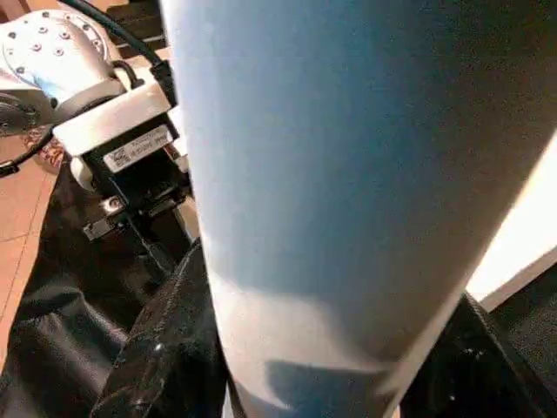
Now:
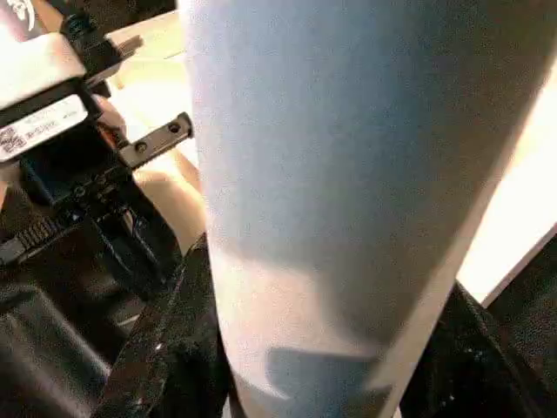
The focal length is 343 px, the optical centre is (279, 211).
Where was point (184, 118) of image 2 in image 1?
hidden
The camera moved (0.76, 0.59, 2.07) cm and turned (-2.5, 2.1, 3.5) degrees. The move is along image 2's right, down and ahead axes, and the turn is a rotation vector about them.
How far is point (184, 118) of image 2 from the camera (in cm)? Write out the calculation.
Same point in image 1: hidden, so can't triangulate
Estimated depth ≈ 23.6 cm
